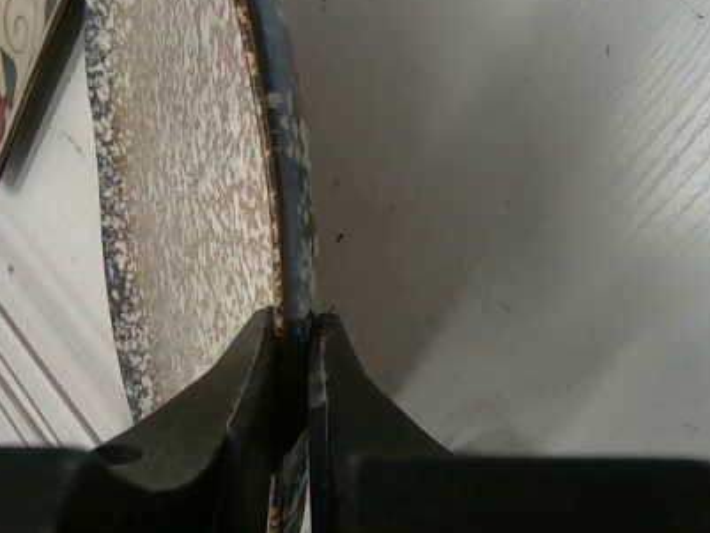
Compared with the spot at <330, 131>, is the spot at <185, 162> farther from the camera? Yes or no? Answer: No
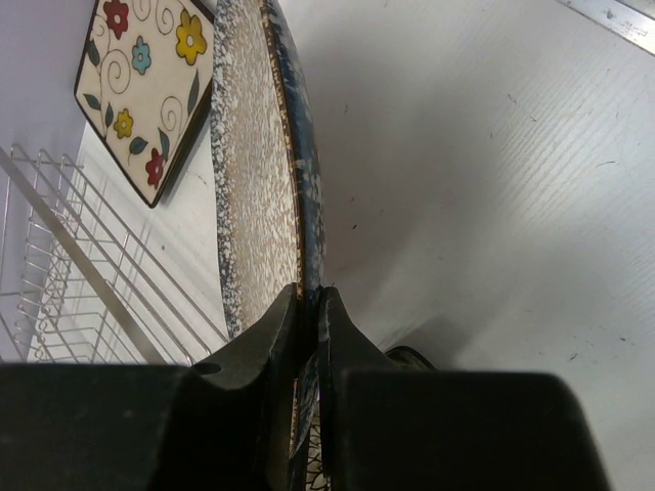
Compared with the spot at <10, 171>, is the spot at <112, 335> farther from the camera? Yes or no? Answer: Yes
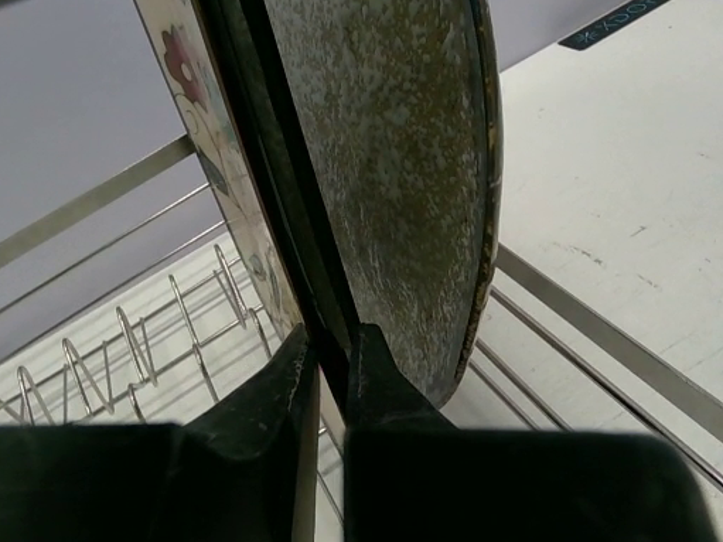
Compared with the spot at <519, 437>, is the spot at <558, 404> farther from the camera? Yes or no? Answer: Yes
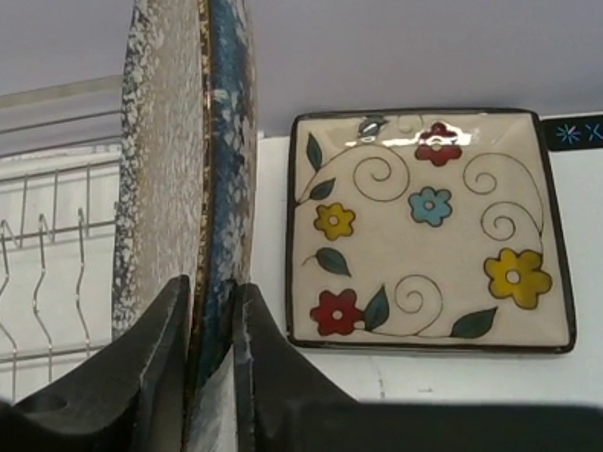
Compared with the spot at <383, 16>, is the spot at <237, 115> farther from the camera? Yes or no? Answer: No
